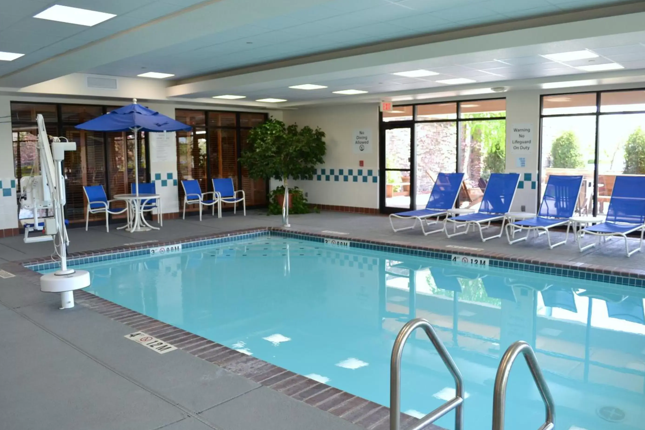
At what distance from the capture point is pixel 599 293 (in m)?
6.10

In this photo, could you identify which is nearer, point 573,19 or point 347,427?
point 347,427

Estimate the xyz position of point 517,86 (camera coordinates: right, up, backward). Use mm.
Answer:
(3175, 2094, -9023)

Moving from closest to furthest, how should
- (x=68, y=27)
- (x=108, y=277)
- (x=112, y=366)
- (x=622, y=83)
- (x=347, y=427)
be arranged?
(x=347, y=427) < (x=112, y=366) < (x=68, y=27) < (x=108, y=277) < (x=622, y=83)

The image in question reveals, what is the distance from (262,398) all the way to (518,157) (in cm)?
826

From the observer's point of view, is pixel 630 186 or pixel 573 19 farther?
pixel 630 186

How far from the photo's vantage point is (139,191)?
11.0 metres

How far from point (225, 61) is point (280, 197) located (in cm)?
460

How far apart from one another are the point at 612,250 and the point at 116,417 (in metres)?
6.98

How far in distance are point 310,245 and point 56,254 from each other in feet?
12.3

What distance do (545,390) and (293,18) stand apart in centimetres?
453

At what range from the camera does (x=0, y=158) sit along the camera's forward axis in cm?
950

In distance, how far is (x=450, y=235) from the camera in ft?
29.3

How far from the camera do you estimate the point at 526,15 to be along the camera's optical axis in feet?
18.8

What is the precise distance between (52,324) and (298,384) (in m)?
2.35

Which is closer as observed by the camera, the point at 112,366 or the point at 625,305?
the point at 112,366

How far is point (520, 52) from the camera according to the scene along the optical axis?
620 cm

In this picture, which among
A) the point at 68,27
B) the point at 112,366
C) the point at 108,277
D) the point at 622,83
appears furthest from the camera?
the point at 622,83

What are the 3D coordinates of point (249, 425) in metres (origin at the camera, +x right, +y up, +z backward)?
(-0.36, -1.03, -2.72)

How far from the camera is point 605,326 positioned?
5090 mm

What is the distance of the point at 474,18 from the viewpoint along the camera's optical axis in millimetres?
5858

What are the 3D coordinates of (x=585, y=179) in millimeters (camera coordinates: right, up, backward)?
(4505, 607, -9457)

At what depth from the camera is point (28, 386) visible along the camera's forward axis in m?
3.25
